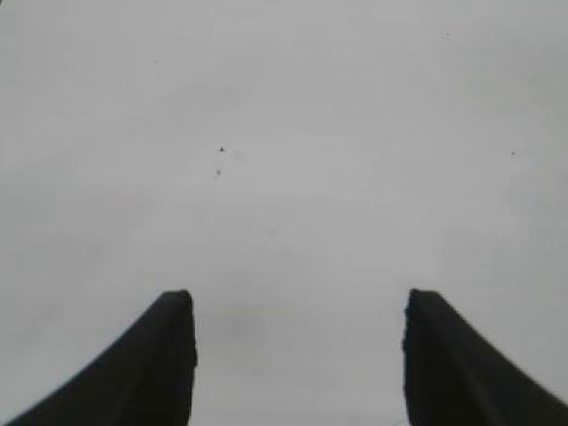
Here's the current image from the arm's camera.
closer one (the point at (268, 295), the point at (519, 390)) = the point at (519, 390)
the point at (277, 169) depth value = 0.30 metres
lens-to-point at (282, 389) distance = 0.25 metres
the point at (487, 87) z-depth = 0.33 metres
camera-to-point at (213, 282) distance = 0.27 metres
sensor-to-point at (389, 364) distance = 0.25 metres
3D dist the point at (277, 169) to the point at (519, 390) = 0.22 metres
the point at (213, 282) distance from the point at (389, 364) = 0.08 metres
